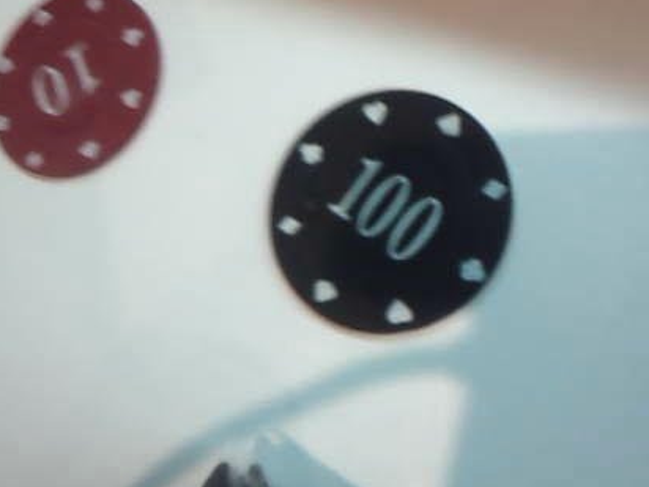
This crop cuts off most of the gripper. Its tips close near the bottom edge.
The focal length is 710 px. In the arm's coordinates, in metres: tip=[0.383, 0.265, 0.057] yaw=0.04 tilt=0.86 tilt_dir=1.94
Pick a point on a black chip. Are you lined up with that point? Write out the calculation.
Black chip: pixel (393, 204)
Where the gripper would land if it went straight down: (284, 454)
Error right in the picture ≈ 0.018 m
Error up in the picture ≈ 0.037 m
Picture right, in the arm's axes = (cos(yaw), sin(yaw)) = (cos(0.04), sin(0.04)) = (0.999, 0.040)
Picture up, in the arm's axes = (-sin(yaw), cos(yaw)) = (-0.040, 0.999)
Move = error right · picture right + error up · picture up = 0.018 · (0.999, 0.040) + 0.037 · (-0.040, 0.999) = (0.017, 0.038) m
Target = tip + move = (0.383, 0.265) + (0.017, 0.038) = (0.400, 0.303) m
Length of the move = √(0.017² + 0.038²) = 0.042 m
Lined up (within 0.02 m)? 0.042 ≥ 0.02, so no
